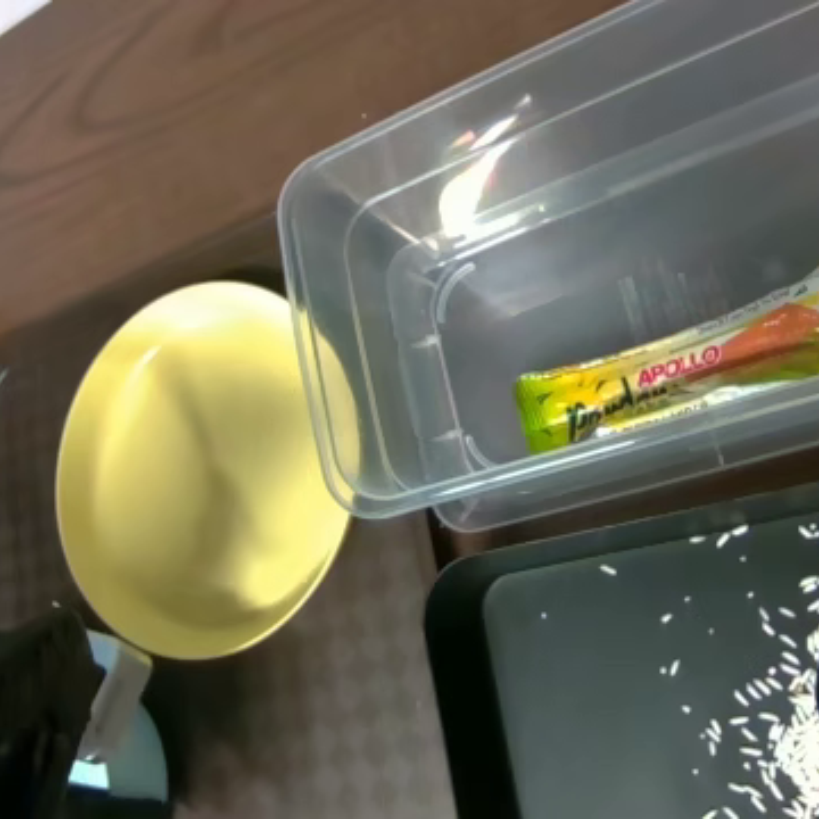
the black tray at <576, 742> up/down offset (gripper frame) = 17.2 centimetres down
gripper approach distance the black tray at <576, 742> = 13.9 centimetres
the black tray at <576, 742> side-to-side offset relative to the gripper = 5.1 centimetres to the right
